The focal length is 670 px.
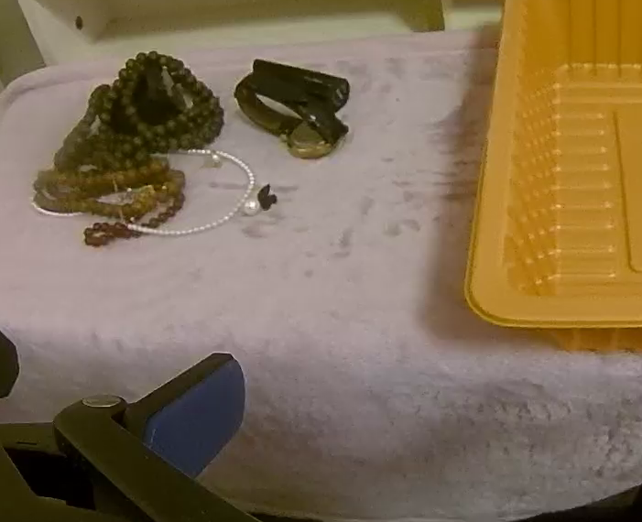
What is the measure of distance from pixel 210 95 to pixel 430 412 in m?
0.262

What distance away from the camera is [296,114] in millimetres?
430

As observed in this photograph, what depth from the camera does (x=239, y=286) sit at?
0.344 metres

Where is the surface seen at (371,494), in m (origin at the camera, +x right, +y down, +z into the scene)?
(0.024, 0.130, 0.364)

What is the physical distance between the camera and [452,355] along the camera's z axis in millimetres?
291

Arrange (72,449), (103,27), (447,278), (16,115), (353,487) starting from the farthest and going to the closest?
1. (103,27)
2. (16,115)
3. (353,487)
4. (447,278)
5. (72,449)

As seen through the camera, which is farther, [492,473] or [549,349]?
[492,473]

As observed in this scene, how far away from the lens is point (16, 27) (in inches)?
25.52

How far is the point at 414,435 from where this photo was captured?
321mm

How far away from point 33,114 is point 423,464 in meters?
0.401

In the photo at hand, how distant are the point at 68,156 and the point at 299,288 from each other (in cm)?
21.2

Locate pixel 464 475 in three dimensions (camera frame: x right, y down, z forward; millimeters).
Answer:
(70, 112, 336)

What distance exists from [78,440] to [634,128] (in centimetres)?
35.5

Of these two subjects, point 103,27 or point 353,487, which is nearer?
point 353,487

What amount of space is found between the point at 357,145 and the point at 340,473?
0.186m

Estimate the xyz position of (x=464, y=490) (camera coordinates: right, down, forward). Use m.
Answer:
(0.072, 0.123, 0.346)

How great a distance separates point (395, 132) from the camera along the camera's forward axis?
0.397 meters

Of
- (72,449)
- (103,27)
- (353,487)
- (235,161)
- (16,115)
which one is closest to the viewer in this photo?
(72,449)

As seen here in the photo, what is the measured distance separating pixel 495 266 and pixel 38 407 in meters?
0.291

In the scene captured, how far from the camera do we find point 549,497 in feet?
1.120

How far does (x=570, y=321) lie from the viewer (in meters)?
0.220

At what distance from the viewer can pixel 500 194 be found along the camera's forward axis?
0.856ft

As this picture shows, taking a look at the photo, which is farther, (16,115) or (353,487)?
(16,115)
